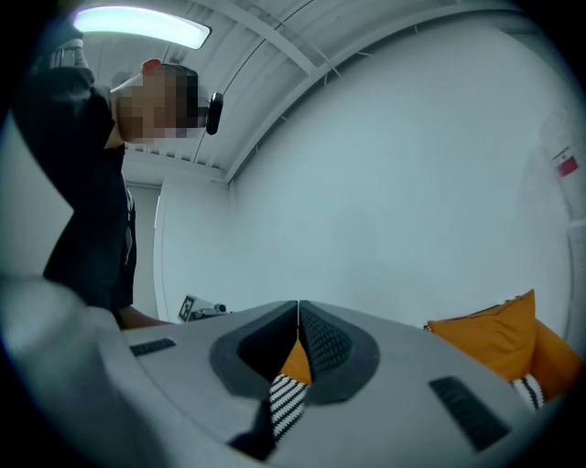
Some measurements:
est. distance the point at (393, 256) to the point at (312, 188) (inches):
28
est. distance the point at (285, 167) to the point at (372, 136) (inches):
32
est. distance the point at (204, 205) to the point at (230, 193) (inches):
19
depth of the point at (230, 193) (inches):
80
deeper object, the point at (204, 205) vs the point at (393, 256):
point at (204, 205)
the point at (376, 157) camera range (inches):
28
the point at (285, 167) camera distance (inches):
49
